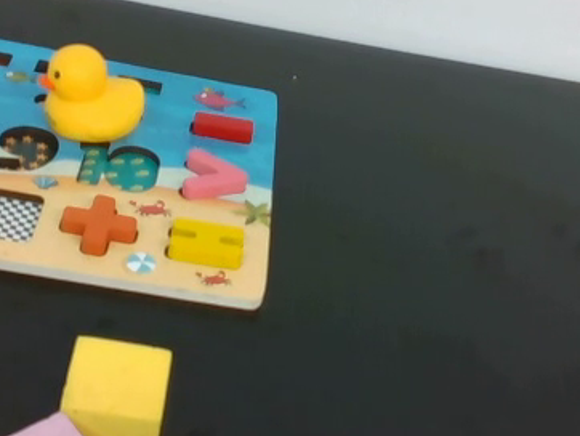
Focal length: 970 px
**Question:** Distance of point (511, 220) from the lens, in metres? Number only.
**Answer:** 0.493

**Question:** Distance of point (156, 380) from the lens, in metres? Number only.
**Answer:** 0.315

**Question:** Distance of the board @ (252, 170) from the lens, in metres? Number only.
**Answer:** 0.470

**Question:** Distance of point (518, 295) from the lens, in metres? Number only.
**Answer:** 0.448

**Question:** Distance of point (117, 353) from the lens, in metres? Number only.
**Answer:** 0.321

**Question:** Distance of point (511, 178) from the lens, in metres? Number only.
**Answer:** 0.525

